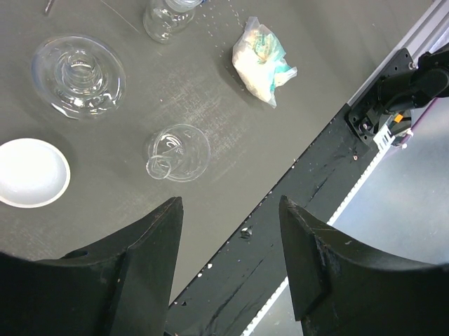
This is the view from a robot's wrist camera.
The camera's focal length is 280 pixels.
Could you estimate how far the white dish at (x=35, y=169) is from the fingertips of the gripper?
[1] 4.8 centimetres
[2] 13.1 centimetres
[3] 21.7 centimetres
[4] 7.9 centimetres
3
